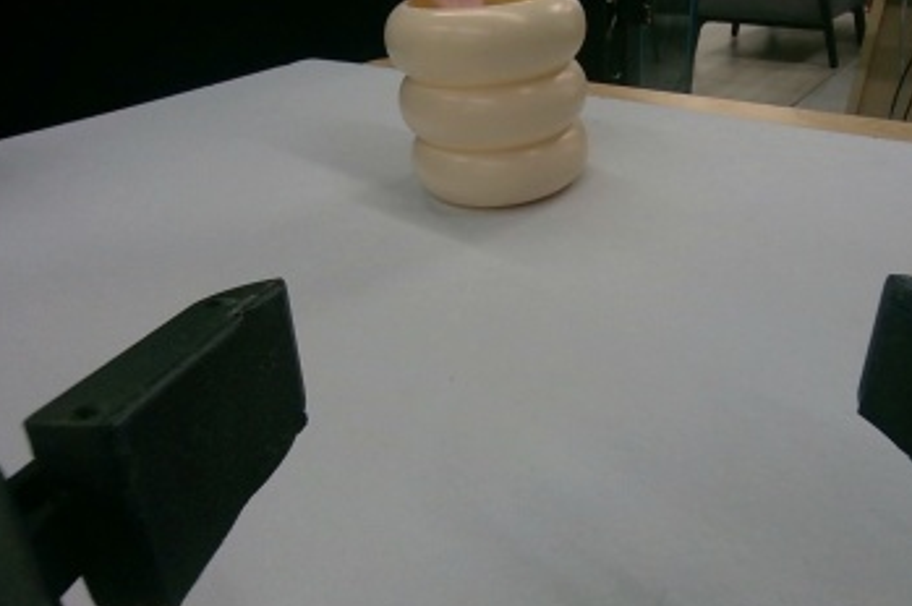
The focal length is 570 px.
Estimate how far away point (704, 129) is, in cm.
39.1
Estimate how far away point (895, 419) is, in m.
0.078
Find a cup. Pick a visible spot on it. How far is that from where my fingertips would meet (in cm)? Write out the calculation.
Where the fingertips would meet: at (584, 341), depth ≈ 11.2 cm
Cup: at (489, 95), depth ≈ 27.6 cm
Forward = object depth - fingertip depth = 27.6 - 11.2 = 16.4 cm
Right of the fingertips ≈ -3.3 cm
Down from the fingertips ≈ -11.0 cm
Straight-line distance = √(forward² + right² + down²) = √(16.4² + (-3.3)² + (-11.0)²) = 20.0 cm
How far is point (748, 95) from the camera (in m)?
2.680
